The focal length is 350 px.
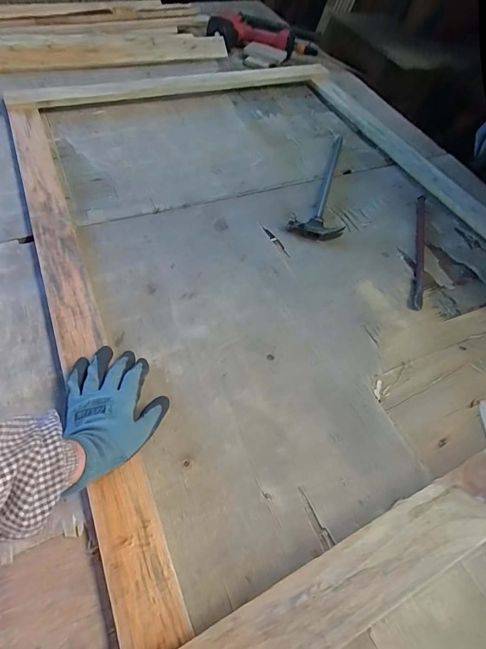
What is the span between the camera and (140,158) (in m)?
0.731

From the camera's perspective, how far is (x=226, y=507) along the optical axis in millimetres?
385

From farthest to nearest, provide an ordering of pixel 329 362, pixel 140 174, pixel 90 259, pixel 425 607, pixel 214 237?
pixel 140 174 → pixel 214 237 → pixel 90 259 → pixel 329 362 → pixel 425 607

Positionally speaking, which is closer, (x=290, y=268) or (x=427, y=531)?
(x=427, y=531)

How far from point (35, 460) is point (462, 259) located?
0.730 metres

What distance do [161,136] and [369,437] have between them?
2.466 feet

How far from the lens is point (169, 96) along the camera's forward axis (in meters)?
0.867

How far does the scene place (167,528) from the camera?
1.206 ft

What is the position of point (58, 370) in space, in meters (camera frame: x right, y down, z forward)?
(-0.242, 0.060, 0.460)

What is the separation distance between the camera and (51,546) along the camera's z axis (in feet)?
1.160

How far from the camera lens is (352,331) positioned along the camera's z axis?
538 mm

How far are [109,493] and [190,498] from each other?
86 mm

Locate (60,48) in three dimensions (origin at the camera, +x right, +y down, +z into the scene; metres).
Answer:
(-0.432, -0.653, 0.831)

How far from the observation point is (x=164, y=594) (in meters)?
0.330

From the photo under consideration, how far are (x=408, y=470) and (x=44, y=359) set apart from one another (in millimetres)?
484

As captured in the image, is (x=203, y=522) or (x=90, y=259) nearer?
(x=203, y=522)

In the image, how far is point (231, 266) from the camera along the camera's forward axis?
0.591 meters

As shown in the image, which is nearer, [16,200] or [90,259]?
[90,259]

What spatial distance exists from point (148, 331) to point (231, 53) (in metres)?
1.024

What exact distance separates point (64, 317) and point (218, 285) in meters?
0.226

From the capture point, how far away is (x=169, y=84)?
0.877 meters

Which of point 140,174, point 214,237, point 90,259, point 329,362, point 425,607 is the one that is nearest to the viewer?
point 425,607

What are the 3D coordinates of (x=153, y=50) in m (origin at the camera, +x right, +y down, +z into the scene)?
(-0.255, -0.779, 0.998)
